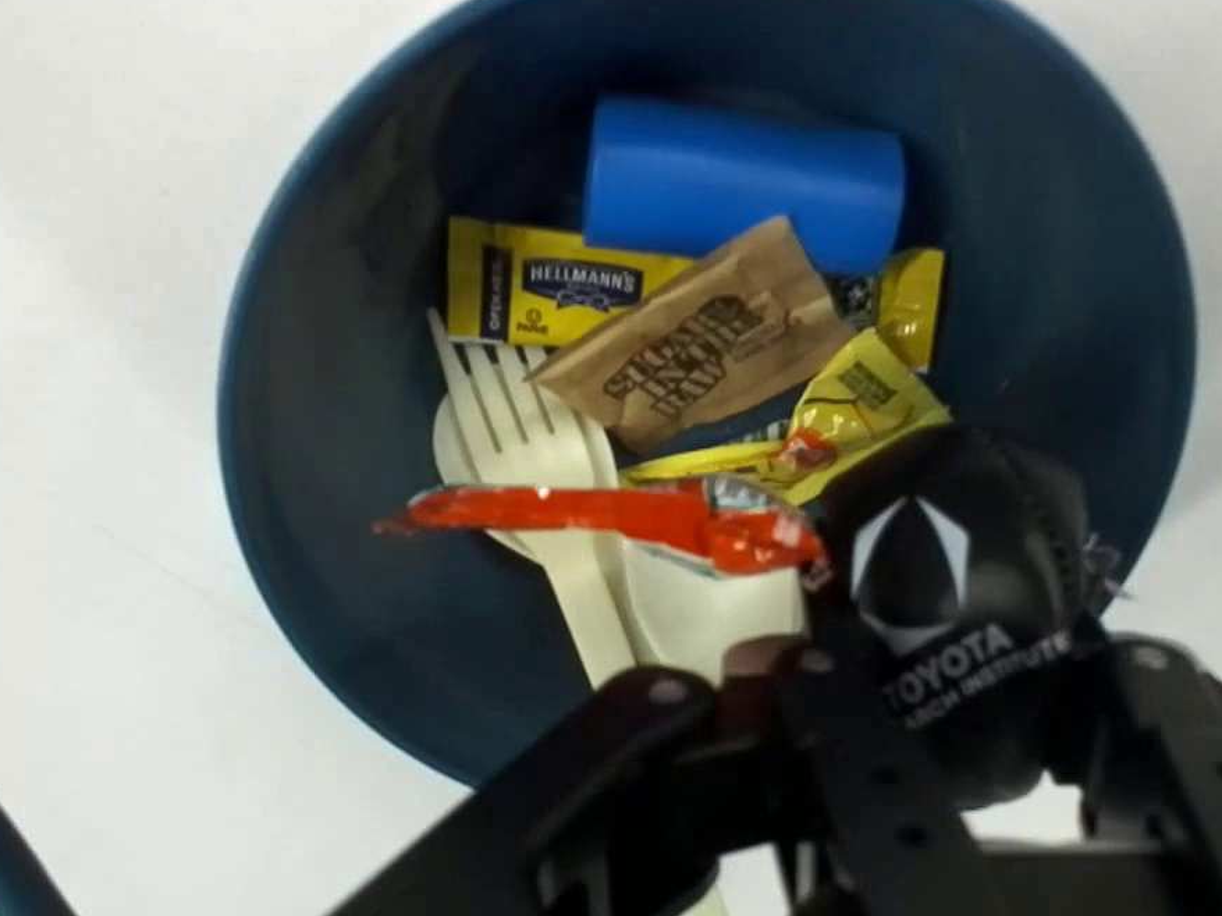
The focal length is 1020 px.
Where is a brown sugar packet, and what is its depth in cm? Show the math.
Pixel: (697, 338)
Edge pixels: (594, 420), (822, 276)
Apparent size = √((822 - 594)² + (420 - 276)²) = 270 px
True size ≈ 5.5 cm
Distance = focal length · true size / apparent size = 1020 · 5.5 / 270 = 20.8 cm
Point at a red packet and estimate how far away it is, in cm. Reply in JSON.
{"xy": [625, 514], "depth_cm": 17.5}
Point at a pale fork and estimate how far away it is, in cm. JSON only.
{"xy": [546, 462], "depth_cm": 21.2}
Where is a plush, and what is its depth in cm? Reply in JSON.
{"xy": [955, 593], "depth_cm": 14.2}
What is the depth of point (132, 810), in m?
0.280
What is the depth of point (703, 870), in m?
0.122
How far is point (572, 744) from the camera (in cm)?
10.7
